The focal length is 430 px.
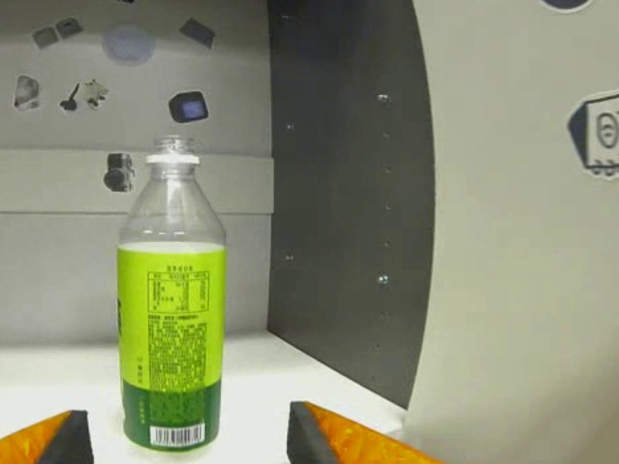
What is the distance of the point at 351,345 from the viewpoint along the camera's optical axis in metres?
0.380

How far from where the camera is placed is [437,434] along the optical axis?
0.256 m

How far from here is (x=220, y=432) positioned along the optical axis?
0.259m

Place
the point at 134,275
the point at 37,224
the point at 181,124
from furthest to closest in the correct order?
1. the point at 181,124
2. the point at 37,224
3. the point at 134,275

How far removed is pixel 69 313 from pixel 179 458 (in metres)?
0.284

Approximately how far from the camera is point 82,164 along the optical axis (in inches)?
16.23

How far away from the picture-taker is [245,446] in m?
0.244

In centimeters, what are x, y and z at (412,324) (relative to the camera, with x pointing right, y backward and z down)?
(8.1, -31.1, 7.8)

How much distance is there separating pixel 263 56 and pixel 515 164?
43.1 cm

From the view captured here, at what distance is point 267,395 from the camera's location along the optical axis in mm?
331

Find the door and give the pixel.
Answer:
[576, 269]

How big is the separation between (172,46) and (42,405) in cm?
48.5

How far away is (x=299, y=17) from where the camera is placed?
452mm

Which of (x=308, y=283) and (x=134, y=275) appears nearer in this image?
(x=134, y=275)

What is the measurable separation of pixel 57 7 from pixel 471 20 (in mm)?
475

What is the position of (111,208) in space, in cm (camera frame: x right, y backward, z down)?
(-21.9, -43.4, -3.0)

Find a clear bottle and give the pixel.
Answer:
(171, 321)

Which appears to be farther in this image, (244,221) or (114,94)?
(244,221)

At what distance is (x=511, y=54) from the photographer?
211 millimetres
